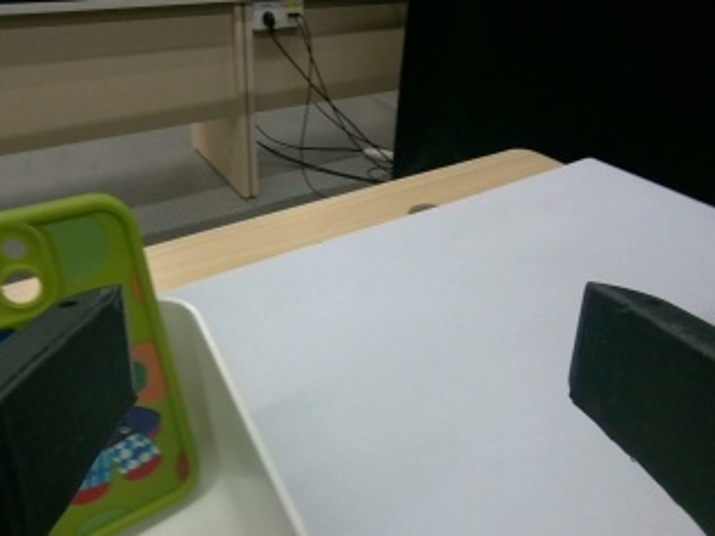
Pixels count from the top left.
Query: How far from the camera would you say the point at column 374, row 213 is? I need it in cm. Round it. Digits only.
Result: 53
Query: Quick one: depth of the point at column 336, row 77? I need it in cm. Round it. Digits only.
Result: 173
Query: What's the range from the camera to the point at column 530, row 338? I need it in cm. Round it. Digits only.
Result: 36
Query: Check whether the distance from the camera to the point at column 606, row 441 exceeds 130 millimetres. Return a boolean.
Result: true
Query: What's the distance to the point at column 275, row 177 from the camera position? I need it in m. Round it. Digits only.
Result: 1.96
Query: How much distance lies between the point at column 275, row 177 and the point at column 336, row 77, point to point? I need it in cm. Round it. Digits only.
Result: 47
